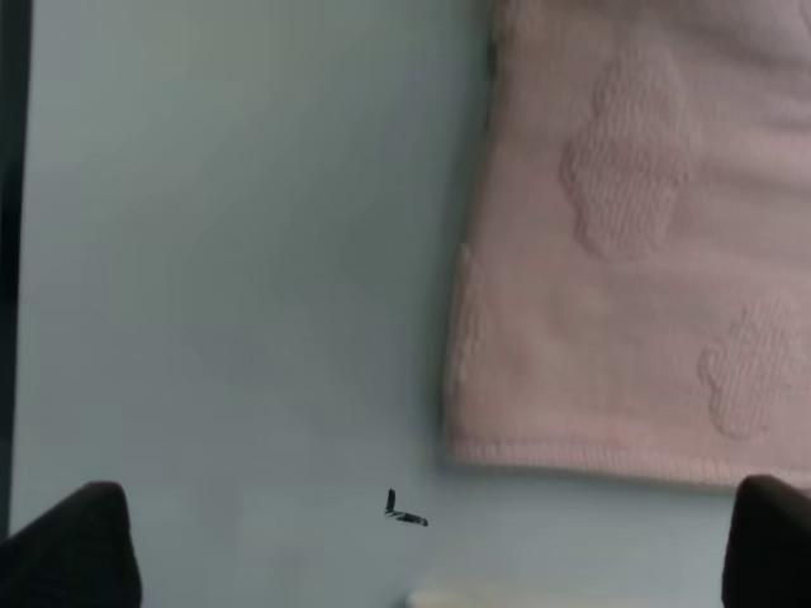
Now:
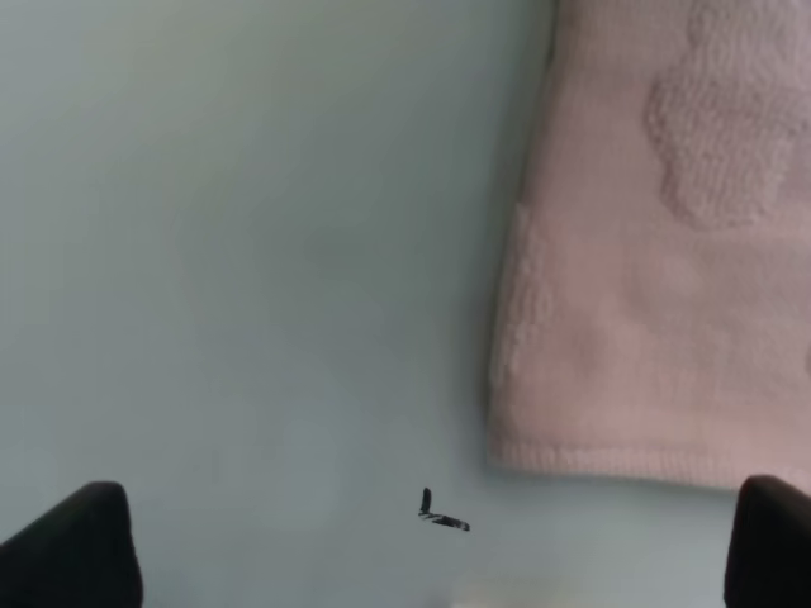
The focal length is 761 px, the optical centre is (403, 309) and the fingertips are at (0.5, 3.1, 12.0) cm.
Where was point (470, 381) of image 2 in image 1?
[427, 392]
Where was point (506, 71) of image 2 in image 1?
[452, 139]
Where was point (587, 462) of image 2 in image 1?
[522, 455]
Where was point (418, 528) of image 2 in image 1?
[384, 526]
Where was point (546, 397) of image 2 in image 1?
[488, 401]
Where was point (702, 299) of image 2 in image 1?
[611, 319]
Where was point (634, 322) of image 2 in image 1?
[557, 338]
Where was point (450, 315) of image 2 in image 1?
[409, 337]
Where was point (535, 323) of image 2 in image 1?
[478, 340]
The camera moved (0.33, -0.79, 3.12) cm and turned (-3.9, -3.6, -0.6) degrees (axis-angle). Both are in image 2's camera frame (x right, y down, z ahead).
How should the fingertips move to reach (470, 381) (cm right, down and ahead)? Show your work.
In image 1: (427, 392)
Lens distortion: small
With the camera's turn undone = (427, 392) rotated by (3.9, 3.6, 0.6) degrees = (474, 341)
Disparity in y = 341 - 381 = -40 px
Pixels from centre = 341 - 309 = 32 px
Depth = (focal length * move down - pixels from centre * move ahead) / disparity = (761 * (-0.79) - 32 * 3.12) / (-40) = (-601.19 - 99.84) / (-40) = -701.03 / (-40) = 17.5 cm
Right of the camera = (x - centre x) * depth / focal length = (470 - 403) * 17.5 / 761 = 1.5 cm
Down from the camera = (y - centre y) * depth / focal length = (381 - 309) * 17.5 / 761 = 1.7 cm
Offset = (right, down, depth) - fingertips = (1.5, 1.7, 17.5) - (0.5, 3.1, 12.0) = (1.0, -1.4, 5.5) cm
Between the fingers? no
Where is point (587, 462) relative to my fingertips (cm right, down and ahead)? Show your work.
In image 1: (522, 455)
Lens distortion: small
With the camera's turn undone = (522, 455) rotated by (3.9, 3.6, 0.6) degrees = (569, 405)
Disparity in y = 405 - 462 = -57 px
Pixels from centre = 405 - 309 = 96 px
Depth = (focal length * move down - pixels from centre * move ahead) / disparity = (761 * (-0.79) - 96 * 3.12) / (-57) = (-601.19 - 299.52) / (-57) = -900.71 / (-57) = 15.8 cm
Right of the camera = (x - centre x) * depth / focal length = (587 - 403) * 15.8 / 761 = 3.8 cm
Down from the camera = (y - centre y) * depth / focal length = (462 - 309) * 15.8 / 761 = 3.2 cm
Offset = (right, down, depth) - fingertips = (3.8, 3.2, 15.8) - (0.5, 3.1, 12.0) = (3.3, 0.1, 3.8) cm
Between the fingers? no
